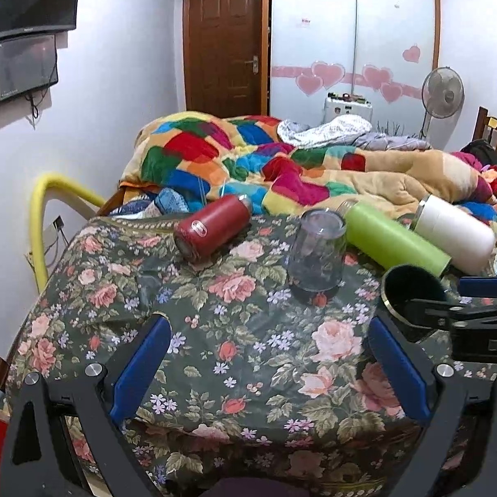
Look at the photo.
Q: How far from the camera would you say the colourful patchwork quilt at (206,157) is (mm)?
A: 705 millimeters.
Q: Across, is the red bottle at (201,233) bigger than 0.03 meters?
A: Yes.
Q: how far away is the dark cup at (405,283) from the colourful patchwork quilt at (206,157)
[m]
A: 0.654 meters.
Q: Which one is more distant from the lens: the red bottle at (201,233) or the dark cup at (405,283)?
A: The red bottle.
